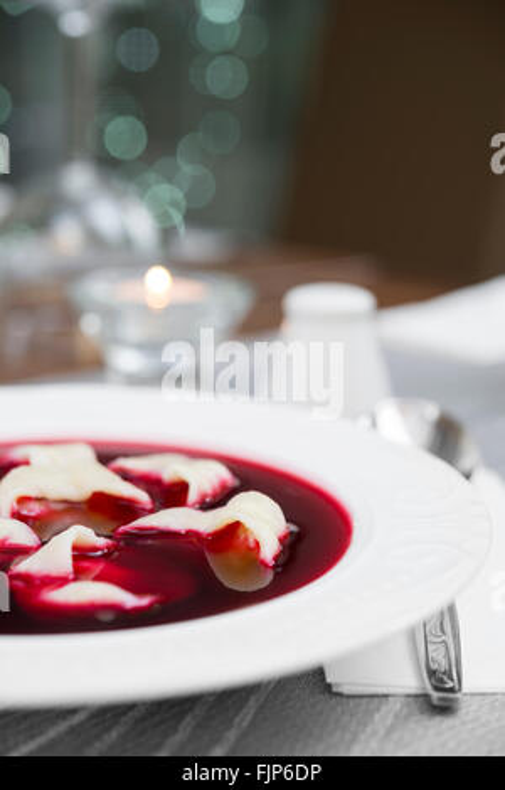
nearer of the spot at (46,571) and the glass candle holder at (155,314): the spot at (46,571)
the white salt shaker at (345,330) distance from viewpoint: 67.8 centimeters
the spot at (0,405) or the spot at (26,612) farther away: the spot at (0,405)
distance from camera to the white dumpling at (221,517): 50.6 centimeters
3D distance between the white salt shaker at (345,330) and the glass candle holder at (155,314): 9.5 centimeters
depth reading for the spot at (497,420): 70.6 centimeters
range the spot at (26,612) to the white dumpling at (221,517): 7.5 centimeters
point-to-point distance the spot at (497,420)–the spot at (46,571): 29.0 centimeters
